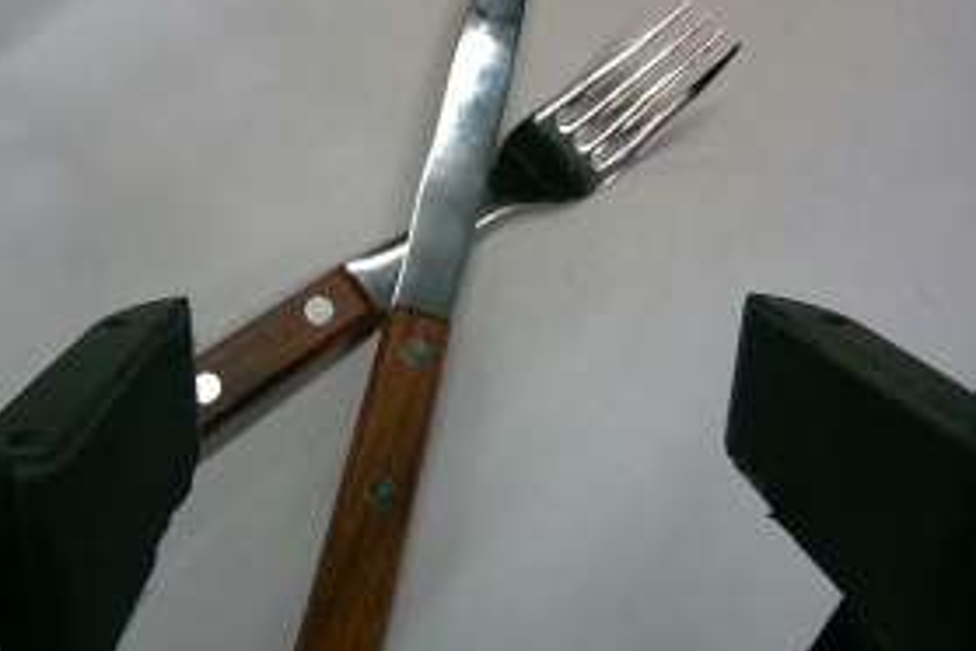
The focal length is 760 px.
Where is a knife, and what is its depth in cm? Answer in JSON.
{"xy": [348, 621], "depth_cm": 13.7}
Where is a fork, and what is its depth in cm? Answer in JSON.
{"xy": [592, 131], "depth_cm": 18.6}
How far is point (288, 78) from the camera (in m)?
0.18
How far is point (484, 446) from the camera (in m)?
0.16
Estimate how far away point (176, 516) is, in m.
0.15
